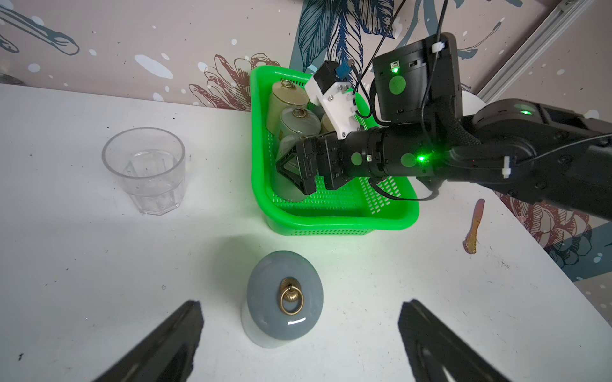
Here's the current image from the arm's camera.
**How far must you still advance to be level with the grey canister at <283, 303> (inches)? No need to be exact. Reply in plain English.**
The approach-axis offset between the TCP and the grey canister at <283, 303> is 3 inches.

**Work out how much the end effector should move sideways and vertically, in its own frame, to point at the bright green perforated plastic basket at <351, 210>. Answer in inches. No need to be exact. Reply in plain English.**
In the end effector's frame, pointing the fingers straight at the bright green perforated plastic basket at <351, 210> calls for a shift of 4 inches right and 6 inches down.

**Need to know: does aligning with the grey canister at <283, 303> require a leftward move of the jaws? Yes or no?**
yes

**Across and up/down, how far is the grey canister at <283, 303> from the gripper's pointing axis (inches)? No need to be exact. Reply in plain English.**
The in-plane displacement from the gripper axis to the grey canister at <283, 303> amounts to 1 inch left and 4 inches down.

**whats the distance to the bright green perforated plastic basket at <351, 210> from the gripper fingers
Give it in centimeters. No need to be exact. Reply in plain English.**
Right now, the bright green perforated plastic basket at <351, 210> is 34 centimeters from the gripper tips.

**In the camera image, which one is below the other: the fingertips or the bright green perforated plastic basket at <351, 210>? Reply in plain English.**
In the camera image, the fingertips are below the bright green perforated plastic basket at <351, 210>.

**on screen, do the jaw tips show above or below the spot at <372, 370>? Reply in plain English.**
The jaw tips appear above the spot at <372, 370> in the image.

